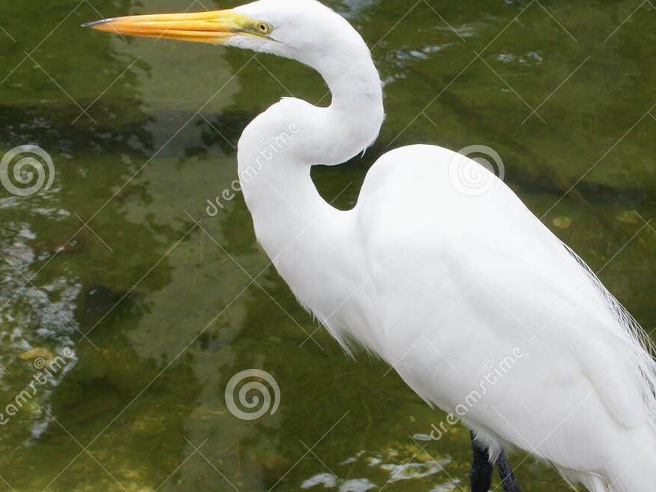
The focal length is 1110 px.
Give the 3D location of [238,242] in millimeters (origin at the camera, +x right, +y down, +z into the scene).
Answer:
(-419, -15, 5266)

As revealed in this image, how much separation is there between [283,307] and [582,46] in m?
2.60

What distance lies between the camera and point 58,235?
519 centimetres

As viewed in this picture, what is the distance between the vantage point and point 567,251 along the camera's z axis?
149 inches

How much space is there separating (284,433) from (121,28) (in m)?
1.78

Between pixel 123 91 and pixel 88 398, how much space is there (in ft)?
6.80

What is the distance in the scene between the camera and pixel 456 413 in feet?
11.6

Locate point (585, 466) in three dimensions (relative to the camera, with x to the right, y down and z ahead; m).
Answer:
(0.80, 0.68, 3.40)

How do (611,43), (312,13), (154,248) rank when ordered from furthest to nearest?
1. (611,43)
2. (154,248)
3. (312,13)

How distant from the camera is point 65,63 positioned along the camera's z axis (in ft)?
20.2

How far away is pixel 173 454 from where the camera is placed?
431 centimetres

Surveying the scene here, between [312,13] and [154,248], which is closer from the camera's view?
[312,13]

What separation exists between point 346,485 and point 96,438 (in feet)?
3.28

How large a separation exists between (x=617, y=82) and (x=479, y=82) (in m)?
0.77

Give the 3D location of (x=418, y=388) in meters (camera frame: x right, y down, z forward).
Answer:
(0.30, 0.47, 3.61)

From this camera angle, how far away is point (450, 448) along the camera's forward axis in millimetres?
4381

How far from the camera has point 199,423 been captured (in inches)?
175

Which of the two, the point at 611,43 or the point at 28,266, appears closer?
the point at 28,266

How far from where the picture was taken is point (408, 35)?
6.43 metres

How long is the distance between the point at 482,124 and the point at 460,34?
79 cm

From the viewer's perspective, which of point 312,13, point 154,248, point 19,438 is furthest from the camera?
point 154,248

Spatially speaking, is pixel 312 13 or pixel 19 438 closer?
pixel 312 13

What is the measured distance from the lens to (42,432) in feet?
14.2
